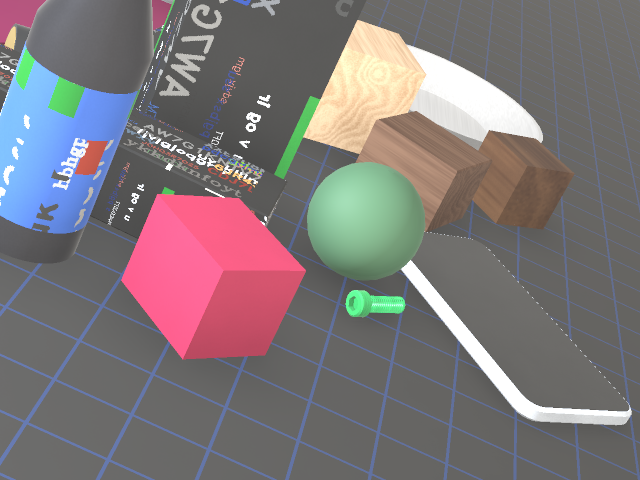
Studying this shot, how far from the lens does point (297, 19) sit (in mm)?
623

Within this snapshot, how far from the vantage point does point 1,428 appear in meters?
0.460

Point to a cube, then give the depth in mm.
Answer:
(520,181), 799 mm

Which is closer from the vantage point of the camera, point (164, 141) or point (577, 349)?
point (164, 141)

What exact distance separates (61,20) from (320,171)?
271mm

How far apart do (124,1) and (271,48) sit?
0.122m

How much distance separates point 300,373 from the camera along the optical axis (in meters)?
0.571

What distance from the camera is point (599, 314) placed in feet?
2.488

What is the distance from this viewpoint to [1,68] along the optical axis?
24.09 inches

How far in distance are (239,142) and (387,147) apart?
0.424 feet

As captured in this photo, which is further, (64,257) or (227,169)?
(227,169)

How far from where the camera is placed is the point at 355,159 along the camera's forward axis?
2.640ft

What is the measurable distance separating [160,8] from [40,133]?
353 mm

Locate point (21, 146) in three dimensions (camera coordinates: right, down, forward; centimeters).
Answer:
(-11.6, -3.6, 53.6)

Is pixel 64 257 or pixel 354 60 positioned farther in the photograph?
pixel 354 60

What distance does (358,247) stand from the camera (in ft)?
2.083

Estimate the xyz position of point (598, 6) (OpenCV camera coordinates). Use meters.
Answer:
(0.303, -0.254, 1.494)

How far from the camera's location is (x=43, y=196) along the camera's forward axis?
0.543 metres
